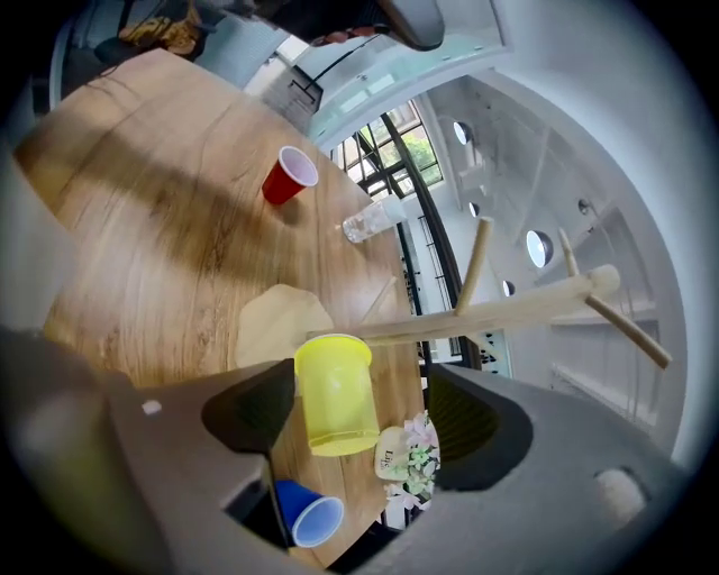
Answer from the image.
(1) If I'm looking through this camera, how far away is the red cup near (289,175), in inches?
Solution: 7.8
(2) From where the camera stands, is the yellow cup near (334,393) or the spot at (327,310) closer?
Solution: yellow cup near (334,393)
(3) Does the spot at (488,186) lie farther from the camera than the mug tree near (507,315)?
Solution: yes
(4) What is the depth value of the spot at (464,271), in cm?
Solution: 569.8
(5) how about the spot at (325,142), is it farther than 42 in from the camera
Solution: yes
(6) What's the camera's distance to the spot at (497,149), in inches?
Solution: 116.0
